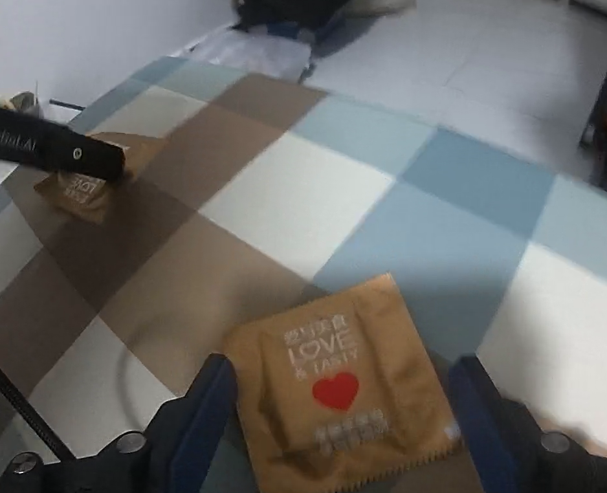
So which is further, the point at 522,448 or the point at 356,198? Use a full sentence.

Between the point at 522,448 and the point at 356,198, the object deeper in the scene is the point at 356,198.

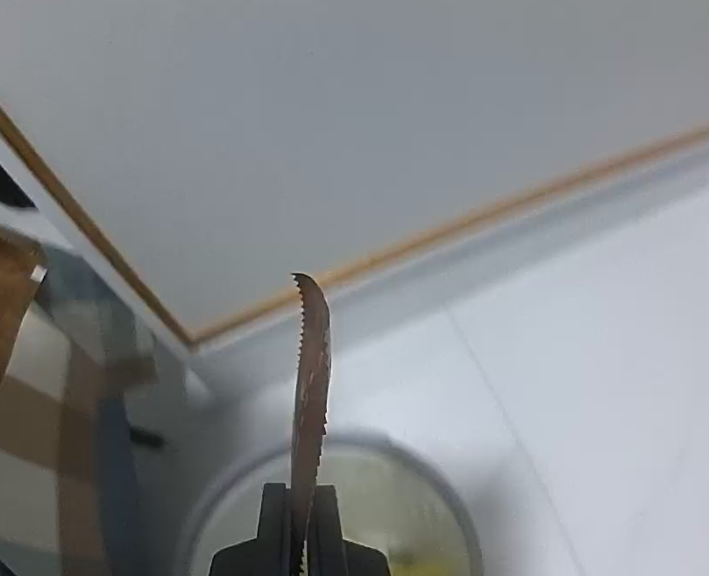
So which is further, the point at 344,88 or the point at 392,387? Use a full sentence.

Between the point at 344,88 and the point at 392,387, the object deeper in the scene is the point at 392,387.

